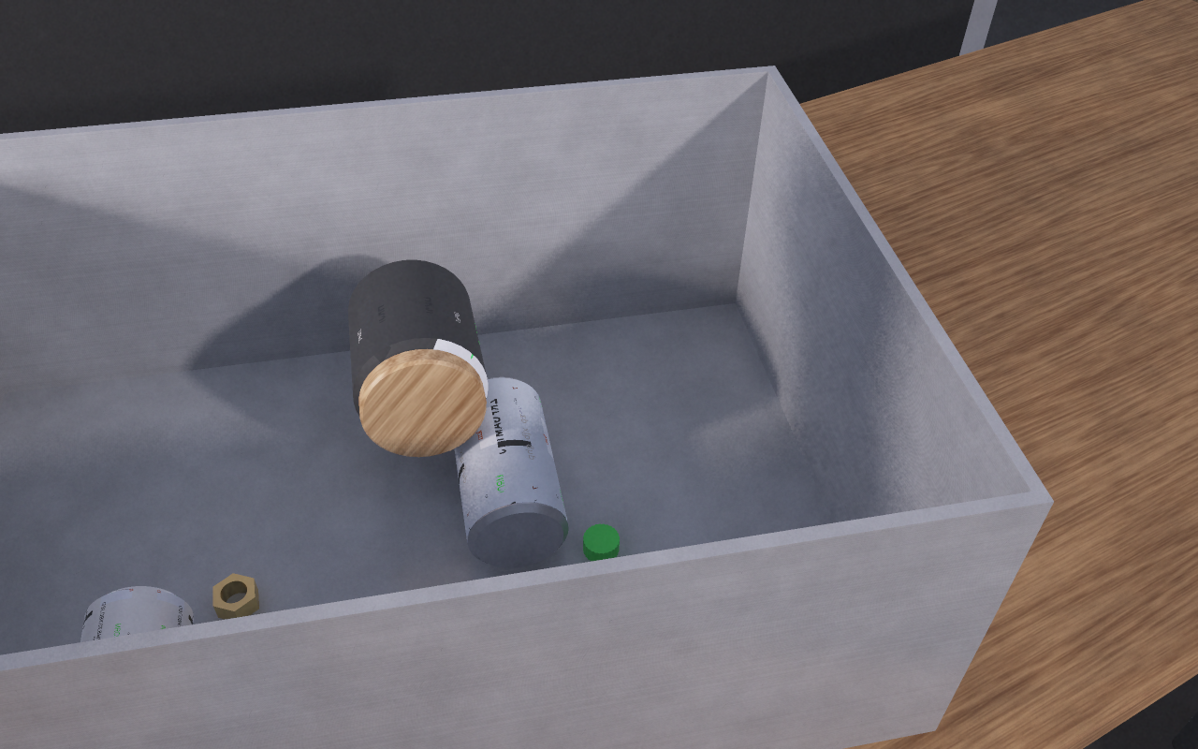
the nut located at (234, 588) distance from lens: 678 millimetres
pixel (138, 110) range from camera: 1108 millimetres
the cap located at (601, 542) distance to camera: 701 millimetres
